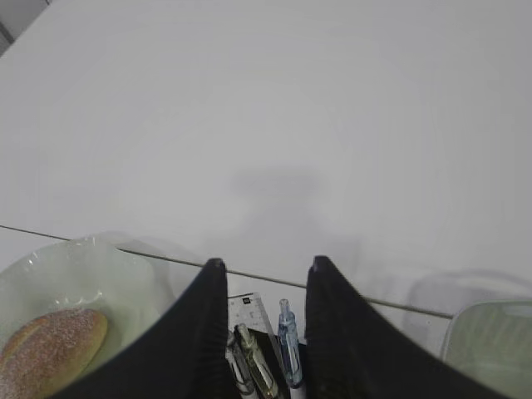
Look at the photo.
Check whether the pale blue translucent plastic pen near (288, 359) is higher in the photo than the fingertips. No.
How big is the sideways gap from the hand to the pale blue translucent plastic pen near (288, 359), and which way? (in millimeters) Right: 20 millimeters.
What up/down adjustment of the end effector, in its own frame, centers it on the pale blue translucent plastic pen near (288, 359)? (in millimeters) Down: 166 millimeters.
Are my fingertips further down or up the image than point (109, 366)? Up.
